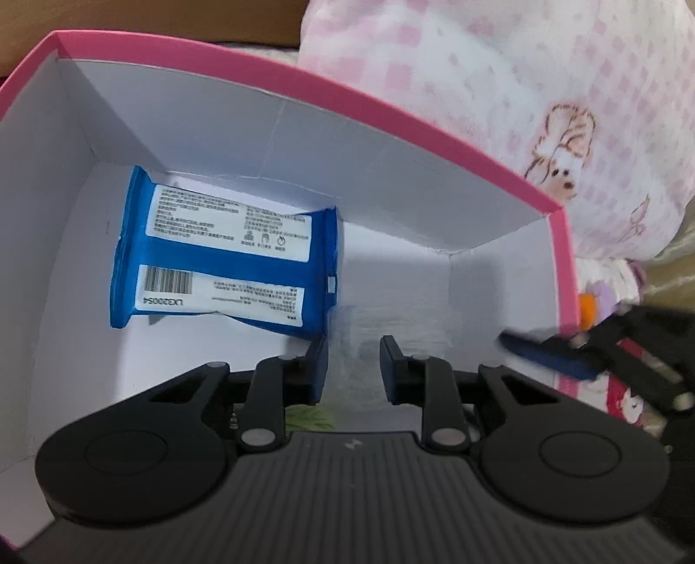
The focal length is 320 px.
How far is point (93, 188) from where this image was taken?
14.9 cm

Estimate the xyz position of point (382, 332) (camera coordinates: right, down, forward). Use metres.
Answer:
(0.021, 0.042, 0.208)

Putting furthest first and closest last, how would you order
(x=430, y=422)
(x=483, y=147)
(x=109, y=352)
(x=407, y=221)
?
(x=407, y=221)
(x=483, y=147)
(x=109, y=352)
(x=430, y=422)

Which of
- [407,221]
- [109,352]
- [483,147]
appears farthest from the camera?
[407,221]

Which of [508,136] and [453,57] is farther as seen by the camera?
[508,136]

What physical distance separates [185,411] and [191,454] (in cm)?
1.5

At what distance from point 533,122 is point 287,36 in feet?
0.622

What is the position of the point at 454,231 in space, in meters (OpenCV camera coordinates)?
(0.069, -0.024, 0.208)

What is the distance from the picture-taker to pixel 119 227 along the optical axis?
15.4 cm

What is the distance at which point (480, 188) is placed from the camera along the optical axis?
0.505 feet

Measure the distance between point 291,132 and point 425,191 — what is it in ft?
0.251

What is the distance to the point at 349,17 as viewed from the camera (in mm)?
138

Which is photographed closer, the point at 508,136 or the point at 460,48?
the point at 460,48

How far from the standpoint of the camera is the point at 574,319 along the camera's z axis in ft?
0.461

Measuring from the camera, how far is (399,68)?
14.7 centimetres

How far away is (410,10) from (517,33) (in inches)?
2.77

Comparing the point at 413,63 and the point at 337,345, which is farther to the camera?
the point at 337,345

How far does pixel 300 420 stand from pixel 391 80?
0.189 metres

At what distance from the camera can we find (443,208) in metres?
0.181

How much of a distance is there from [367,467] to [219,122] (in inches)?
5.56

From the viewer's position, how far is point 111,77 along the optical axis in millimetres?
92

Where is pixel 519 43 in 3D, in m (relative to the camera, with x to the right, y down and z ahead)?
(0.105, -0.140, 0.145)

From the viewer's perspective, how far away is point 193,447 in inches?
2.08
